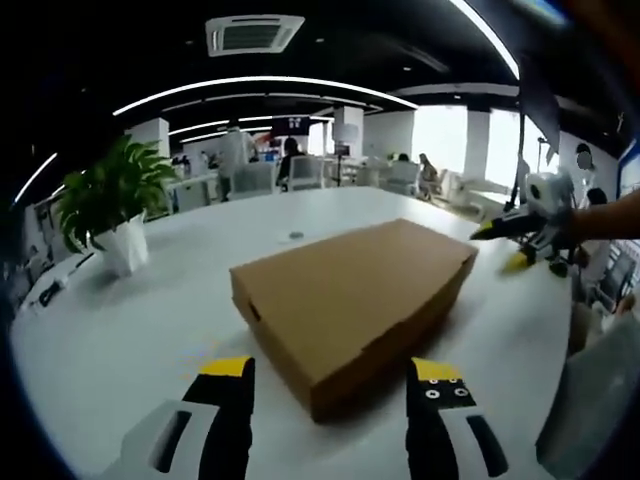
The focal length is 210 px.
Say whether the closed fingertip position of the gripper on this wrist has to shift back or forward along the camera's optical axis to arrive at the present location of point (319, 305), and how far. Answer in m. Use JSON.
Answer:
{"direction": "forward", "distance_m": 0.042}

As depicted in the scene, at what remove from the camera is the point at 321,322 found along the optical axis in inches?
5.93

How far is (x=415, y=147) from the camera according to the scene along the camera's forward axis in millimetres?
4422

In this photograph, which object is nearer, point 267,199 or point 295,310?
point 295,310

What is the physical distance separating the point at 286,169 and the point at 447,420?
2.646 meters

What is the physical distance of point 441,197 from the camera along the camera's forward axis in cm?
409.5

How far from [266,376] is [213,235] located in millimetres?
478

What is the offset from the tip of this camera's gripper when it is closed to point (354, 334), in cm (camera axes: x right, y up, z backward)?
(1.9, 0.0, -1.7)

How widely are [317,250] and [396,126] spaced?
592.3 cm

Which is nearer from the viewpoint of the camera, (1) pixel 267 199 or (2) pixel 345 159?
(1) pixel 267 199

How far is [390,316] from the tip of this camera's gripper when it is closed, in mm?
59

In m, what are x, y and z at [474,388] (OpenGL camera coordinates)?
(0.163, -0.143, -0.167)

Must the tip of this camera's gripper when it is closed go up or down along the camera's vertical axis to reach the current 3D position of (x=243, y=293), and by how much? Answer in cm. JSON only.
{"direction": "up", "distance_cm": 2.1}

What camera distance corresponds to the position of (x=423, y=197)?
354.8 centimetres

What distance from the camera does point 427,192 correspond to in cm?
344.2

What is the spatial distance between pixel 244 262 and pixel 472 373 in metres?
0.431

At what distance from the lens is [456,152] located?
3639 millimetres

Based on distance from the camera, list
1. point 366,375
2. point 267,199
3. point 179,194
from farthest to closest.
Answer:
point 179,194, point 267,199, point 366,375

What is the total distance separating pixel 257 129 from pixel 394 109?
13.268ft

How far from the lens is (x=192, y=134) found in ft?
14.877

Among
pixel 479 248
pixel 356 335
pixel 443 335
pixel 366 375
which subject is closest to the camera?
pixel 356 335

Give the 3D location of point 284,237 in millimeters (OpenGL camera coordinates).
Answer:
(-115, 61, -516)

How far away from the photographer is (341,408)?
6.59 inches

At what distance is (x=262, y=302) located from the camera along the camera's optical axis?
0.543 feet

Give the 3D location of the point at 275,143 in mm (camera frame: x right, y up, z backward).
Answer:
(-1589, 3411, -5260)

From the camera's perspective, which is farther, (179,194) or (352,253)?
(179,194)

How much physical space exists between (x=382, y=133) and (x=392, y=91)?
60.73 inches
